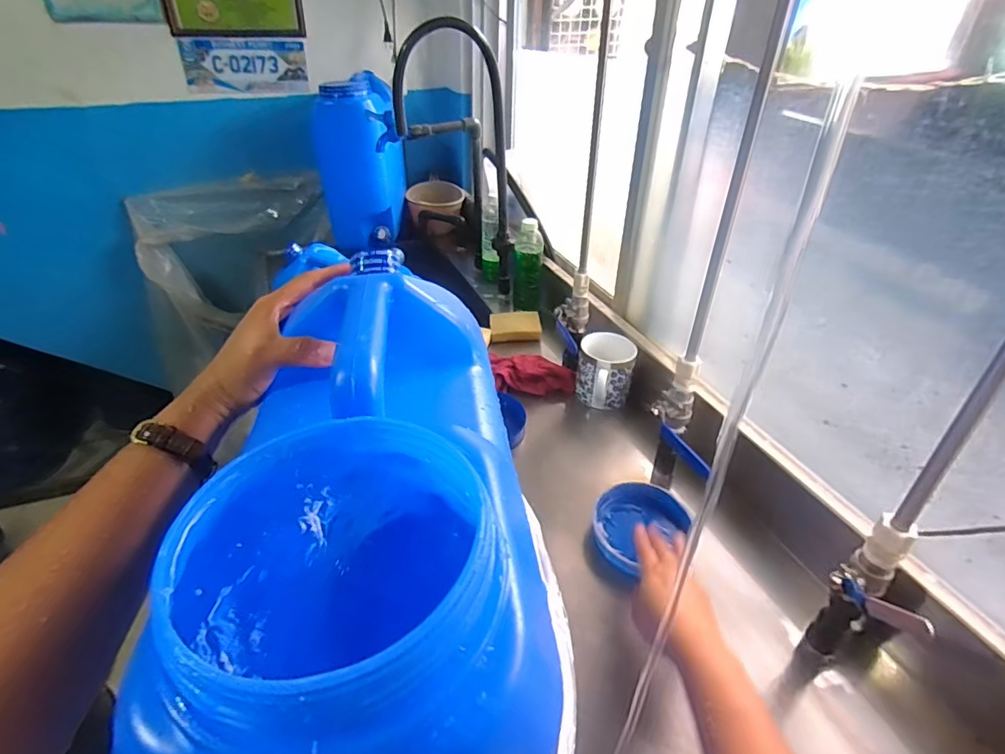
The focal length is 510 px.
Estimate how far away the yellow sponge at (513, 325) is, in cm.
103.8
